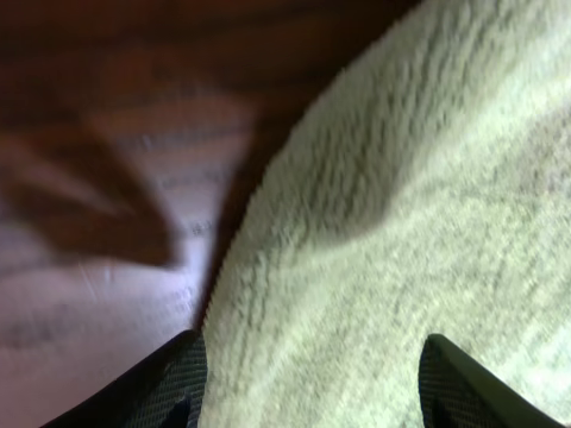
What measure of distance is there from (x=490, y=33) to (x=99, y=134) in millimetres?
84

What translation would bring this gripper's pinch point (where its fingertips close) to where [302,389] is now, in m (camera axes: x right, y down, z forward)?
(0.001, 0.031, 0.047)

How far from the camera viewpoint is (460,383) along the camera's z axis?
0.224 feet

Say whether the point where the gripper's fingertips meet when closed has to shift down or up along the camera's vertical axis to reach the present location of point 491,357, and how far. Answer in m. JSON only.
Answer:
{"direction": "down", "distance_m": 0.033}

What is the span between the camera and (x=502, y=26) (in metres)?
0.071

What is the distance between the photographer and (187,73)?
8.8cm

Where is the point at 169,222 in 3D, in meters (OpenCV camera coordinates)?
(-0.030, 0.002, 0.102)

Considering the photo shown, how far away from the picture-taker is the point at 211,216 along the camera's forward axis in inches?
4.14

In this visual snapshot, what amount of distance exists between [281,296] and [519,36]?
77 millimetres

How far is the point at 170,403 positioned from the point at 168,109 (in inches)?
2.46

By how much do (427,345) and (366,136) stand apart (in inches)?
1.98

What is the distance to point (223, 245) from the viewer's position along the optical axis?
110mm

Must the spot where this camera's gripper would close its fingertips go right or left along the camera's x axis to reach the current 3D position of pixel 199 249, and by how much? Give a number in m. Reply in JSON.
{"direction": "left", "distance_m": 0.029}

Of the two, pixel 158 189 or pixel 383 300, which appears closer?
pixel 158 189

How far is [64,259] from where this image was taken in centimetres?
9.8

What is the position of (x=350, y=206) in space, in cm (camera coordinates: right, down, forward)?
(1.5, -0.2, 8.6)

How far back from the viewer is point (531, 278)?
0.516 feet

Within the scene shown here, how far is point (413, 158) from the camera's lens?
0.269 feet

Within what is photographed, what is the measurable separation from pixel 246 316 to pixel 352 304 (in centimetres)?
4.5

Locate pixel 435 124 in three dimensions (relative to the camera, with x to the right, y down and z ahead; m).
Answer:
(0.031, -0.019, 0.078)

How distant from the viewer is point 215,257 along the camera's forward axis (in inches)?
4.38

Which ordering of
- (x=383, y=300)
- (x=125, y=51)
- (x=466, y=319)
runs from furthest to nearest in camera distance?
(x=466, y=319), (x=383, y=300), (x=125, y=51)

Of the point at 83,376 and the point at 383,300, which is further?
the point at 383,300

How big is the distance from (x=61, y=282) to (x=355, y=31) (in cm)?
9.7

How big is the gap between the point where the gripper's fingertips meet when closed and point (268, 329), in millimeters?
12

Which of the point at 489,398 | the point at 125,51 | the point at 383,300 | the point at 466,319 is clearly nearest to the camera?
the point at 489,398
